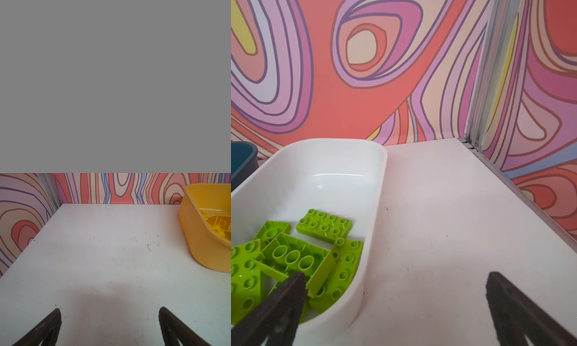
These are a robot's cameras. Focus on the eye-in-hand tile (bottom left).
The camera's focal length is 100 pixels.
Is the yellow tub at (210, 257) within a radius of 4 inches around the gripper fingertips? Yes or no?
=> No
